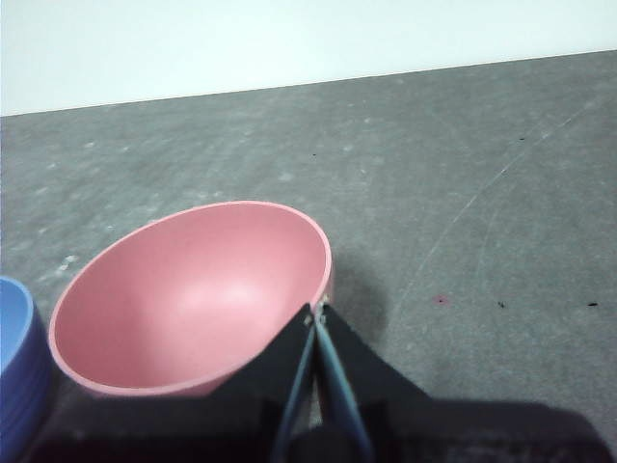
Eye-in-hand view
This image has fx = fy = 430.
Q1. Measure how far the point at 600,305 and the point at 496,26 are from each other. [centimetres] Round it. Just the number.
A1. 54

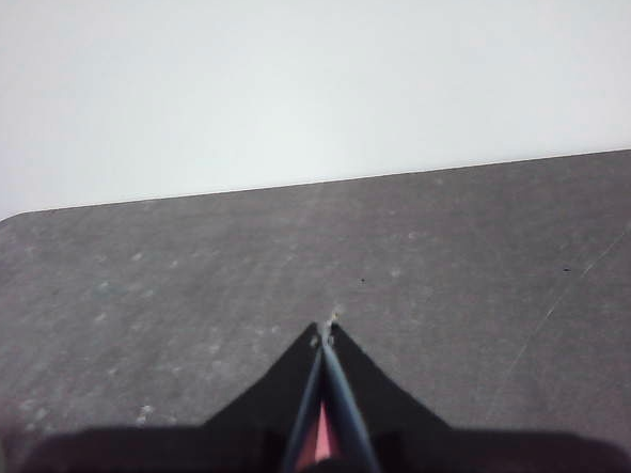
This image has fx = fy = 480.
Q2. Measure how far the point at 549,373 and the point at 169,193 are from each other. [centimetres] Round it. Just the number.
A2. 71

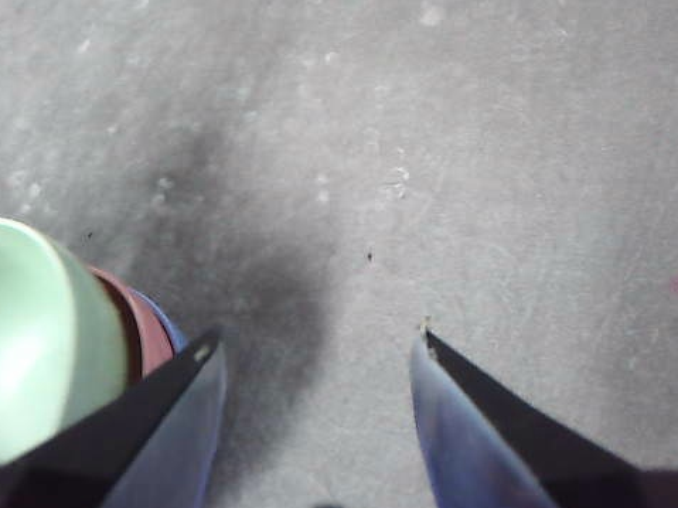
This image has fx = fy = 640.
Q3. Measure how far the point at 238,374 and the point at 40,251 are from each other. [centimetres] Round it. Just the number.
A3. 16

